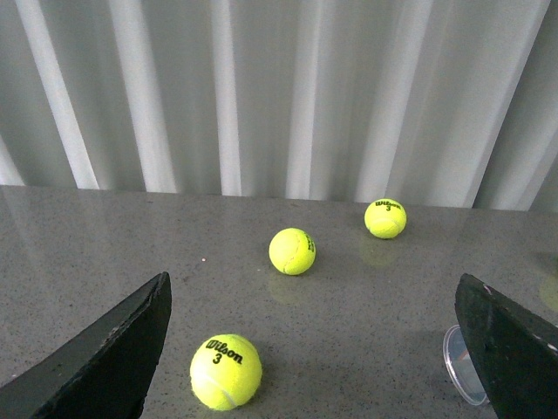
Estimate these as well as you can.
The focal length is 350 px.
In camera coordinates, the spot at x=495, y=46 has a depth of 557 mm.
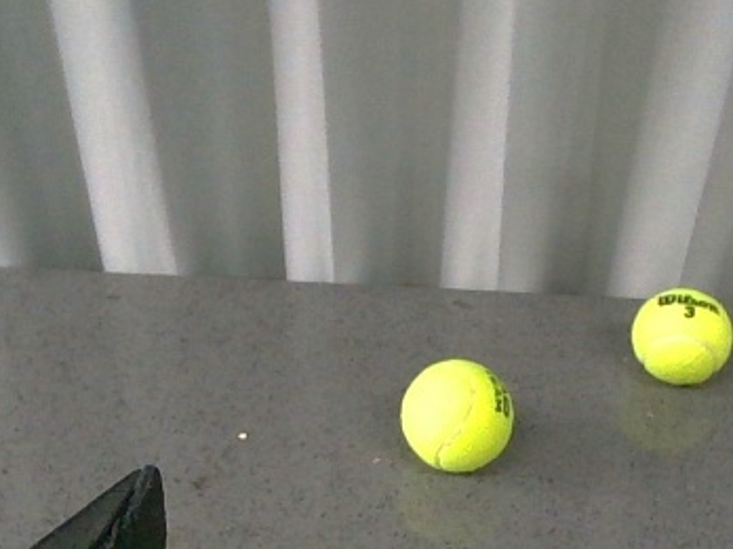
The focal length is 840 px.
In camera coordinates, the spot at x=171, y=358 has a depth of 608 mm.
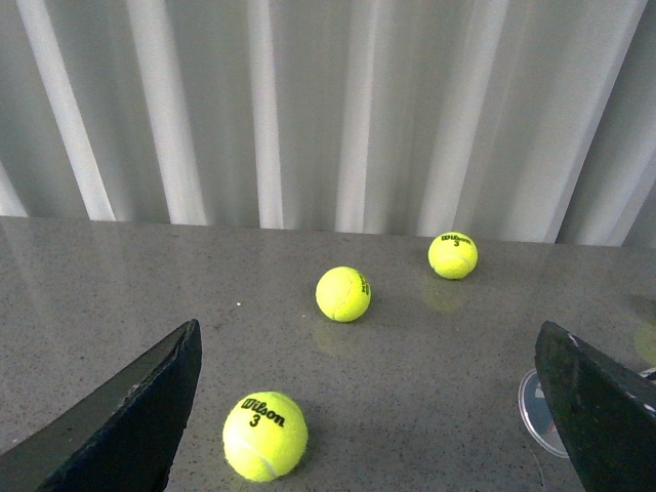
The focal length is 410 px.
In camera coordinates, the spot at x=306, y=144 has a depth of 643 mm.
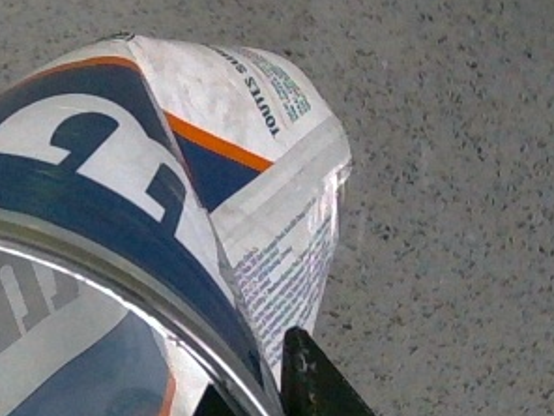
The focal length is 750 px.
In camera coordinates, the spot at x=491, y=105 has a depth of 330 mm.
